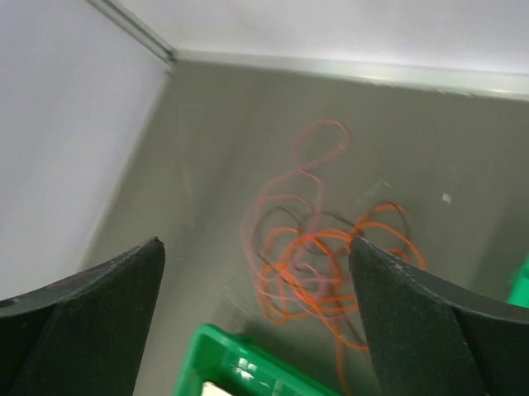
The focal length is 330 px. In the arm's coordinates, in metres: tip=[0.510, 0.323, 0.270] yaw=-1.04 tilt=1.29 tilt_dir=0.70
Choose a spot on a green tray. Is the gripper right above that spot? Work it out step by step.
Green tray: pixel (225, 359)
Going straight down, the gripper lands at: (372, 291)
Offset right in the picture ≈ -0.192 m
Offset up in the picture ≈ -0.075 m
Picture right, in the arm's axes = (cos(yaw), sin(yaw)) = (cos(-1.04), sin(-1.04)) = (0.506, -0.862)
Picture up, in the arm's axes = (-sin(yaw), cos(yaw)) = (0.862, 0.506)
Move = offset right * picture right + offset up * picture up = -0.192 * (0.506, -0.862) + (-0.075) * (0.862, 0.506) = (-0.162, 0.128) m
Target = tip + move = (0.510, 0.323) + (-0.162, 0.128) = (0.348, 0.451) m
Length of the move = sqrt((-0.162)^2 + 0.128^2) = 0.206 m
Lined up (within 0.02 m)? 0.206 >= 0.02, so no
